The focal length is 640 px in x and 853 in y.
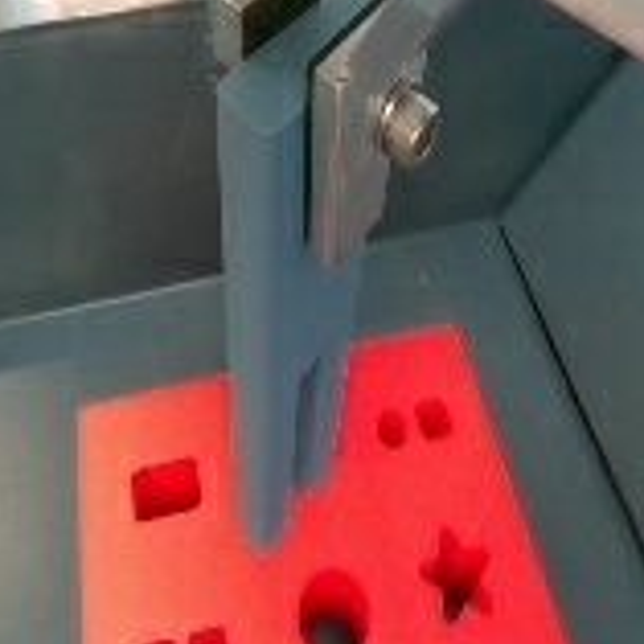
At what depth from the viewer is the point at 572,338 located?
0.446m

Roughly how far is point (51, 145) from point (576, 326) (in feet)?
1.168

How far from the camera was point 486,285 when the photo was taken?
19.00 inches

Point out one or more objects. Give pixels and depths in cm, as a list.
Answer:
- red block [379,641]: 30.8 cm

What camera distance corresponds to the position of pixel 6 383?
1.358 feet

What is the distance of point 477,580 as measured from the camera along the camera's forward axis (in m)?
0.342

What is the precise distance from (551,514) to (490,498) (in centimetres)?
7.5

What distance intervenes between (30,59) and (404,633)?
315 millimetres

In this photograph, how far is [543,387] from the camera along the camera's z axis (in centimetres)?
44.3

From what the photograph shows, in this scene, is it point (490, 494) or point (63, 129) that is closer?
point (490, 494)

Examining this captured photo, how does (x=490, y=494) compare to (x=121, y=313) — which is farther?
(x=121, y=313)

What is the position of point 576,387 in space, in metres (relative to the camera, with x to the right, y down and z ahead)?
(0.168, 0.033, 0.438)

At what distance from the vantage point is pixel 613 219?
439 mm

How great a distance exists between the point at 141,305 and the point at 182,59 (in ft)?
0.450

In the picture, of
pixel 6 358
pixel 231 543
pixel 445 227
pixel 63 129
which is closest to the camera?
pixel 231 543

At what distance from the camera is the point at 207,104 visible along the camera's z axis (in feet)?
1.335

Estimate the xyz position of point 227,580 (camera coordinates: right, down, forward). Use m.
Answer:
(-0.047, 0.097, 0.315)

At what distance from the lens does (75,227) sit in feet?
1.380
